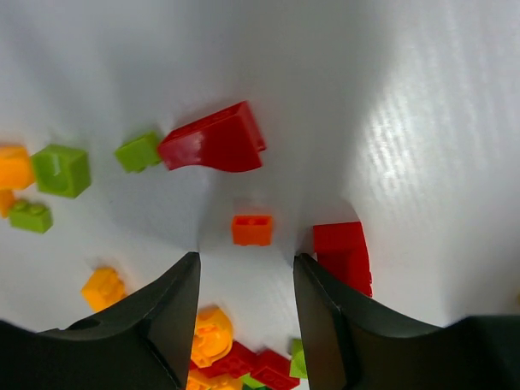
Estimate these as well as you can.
**Shifting the red lego brick @ 224,141 which way, left or right in the camera view, would widen the horizontal gap between it and the green brick @ 61,167?
A. right
B. left**
A. right

**To carry the red lego brick @ 224,141 over to the green brick @ 61,167, should the arm head toward the left side of the frame?
A. yes
B. no**
A. yes

**Is the orange curved lego @ 2,170 lost if only the left half of the frame is kept?
A. no
B. yes**
A. no

**If the wrist camera were remounted upside down, on which side of the gripper would the orange curved lego @ 2,170 show up in its photos, right or left?
A. right
B. left**
A. right

